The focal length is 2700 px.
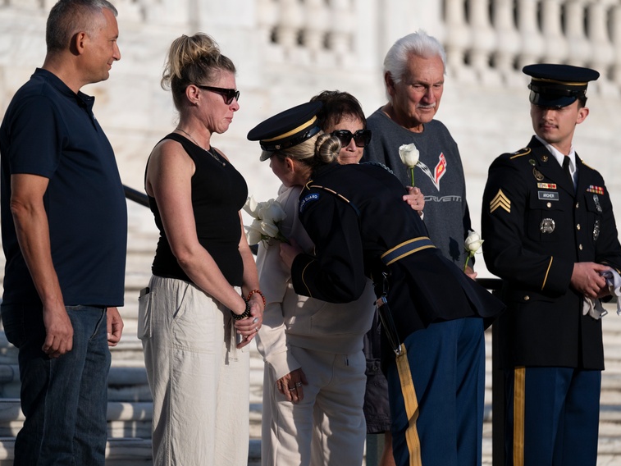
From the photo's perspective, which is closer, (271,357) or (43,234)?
(43,234)

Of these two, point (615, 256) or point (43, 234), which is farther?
point (615, 256)

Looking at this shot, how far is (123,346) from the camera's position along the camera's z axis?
538 inches

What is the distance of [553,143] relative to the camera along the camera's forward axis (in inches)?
429

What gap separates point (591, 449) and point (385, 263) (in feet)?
4.78

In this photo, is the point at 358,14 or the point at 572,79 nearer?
the point at 572,79

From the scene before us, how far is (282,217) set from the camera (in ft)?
32.9

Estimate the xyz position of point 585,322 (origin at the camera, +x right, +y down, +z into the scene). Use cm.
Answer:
(107, 35, 1053)

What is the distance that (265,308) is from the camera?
10.2 metres

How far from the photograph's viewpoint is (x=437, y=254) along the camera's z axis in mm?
9593

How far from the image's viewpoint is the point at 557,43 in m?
22.4

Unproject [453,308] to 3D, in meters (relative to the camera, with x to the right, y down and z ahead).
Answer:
(0.50, 0.26, 9.41)

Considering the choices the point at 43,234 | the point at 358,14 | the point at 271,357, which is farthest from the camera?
the point at 358,14

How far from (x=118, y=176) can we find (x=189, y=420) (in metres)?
0.87

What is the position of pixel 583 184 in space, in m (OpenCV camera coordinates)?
(1.10, -0.20, 10.82)

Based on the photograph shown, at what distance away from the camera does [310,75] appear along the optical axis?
20.0m

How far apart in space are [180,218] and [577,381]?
217cm

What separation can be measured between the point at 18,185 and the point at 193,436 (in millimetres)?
1220

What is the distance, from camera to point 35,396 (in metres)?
8.54

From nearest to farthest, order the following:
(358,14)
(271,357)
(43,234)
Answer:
1. (43,234)
2. (271,357)
3. (358,14)

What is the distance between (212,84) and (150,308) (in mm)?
837

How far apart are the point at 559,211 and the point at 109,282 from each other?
246 cm

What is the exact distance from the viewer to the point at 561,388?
10414mm
